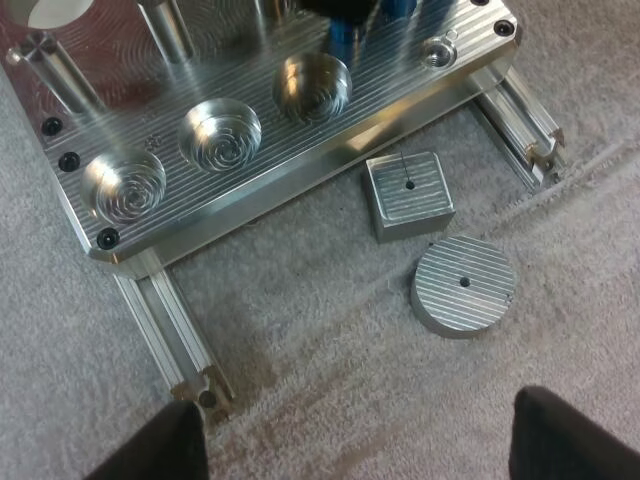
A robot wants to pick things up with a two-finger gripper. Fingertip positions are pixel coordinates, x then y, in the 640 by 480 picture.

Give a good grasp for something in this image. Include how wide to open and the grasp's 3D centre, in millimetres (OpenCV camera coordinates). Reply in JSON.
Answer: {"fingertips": [[33, 105], [100, 60]], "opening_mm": 38, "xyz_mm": [-127, -81, 294]}

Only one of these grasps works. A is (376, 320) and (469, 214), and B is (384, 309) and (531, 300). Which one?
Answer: B

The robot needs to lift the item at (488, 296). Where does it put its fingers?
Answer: [[402, 253], [513, 333]]

